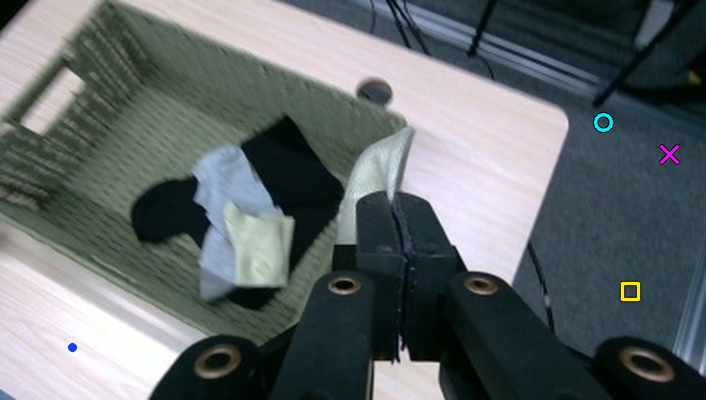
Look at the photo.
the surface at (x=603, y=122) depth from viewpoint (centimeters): 117
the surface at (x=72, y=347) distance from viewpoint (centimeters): 44
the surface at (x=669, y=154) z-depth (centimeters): 113
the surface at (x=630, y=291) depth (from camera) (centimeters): 102
